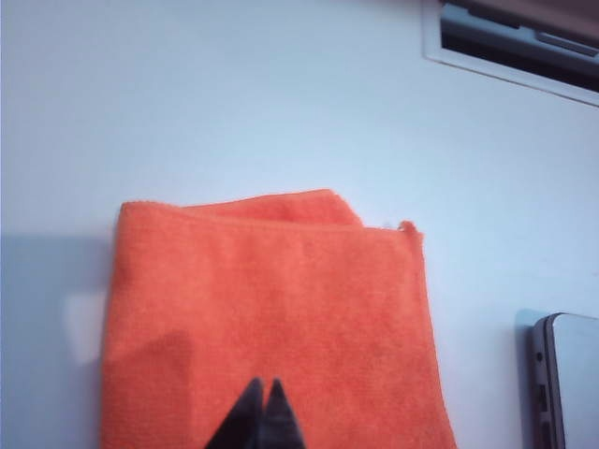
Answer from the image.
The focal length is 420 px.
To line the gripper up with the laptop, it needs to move 13.8 cm to the right.
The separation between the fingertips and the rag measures 10.6 cm.
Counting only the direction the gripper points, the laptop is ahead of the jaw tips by 8.6 cm.
